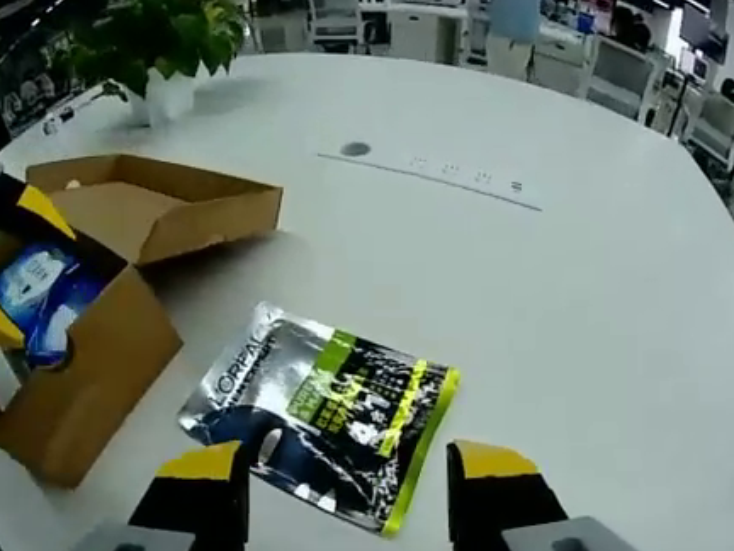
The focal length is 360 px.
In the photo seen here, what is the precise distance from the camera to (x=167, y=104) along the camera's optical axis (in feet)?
1.903

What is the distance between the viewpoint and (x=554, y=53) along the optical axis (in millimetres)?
1987

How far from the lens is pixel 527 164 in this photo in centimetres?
44.7

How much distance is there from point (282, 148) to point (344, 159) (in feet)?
0.312

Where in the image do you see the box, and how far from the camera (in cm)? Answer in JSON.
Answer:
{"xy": [82, 356], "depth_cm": 16.3}

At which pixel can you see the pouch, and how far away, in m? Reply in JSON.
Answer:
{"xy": [318, 414], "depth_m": 0.218}

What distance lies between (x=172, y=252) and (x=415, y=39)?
306.8 cm

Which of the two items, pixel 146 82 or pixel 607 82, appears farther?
pixel 607 82

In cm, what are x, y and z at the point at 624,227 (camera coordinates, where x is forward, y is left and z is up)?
(36.0, -32.1, 6.3)

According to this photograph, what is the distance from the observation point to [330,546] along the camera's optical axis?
0.161 meters

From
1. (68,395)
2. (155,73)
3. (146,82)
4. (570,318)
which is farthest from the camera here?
(155,73)

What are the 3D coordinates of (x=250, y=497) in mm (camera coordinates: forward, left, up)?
(179, 69, -135)

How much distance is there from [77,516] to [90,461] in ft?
0.155

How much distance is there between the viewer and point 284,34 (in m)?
4.250

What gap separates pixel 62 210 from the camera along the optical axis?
0.260m

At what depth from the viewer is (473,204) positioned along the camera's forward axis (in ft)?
1.228

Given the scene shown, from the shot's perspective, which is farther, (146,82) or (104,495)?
(146,82)

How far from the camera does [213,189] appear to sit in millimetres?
341

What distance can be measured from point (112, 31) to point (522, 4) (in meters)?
2.396
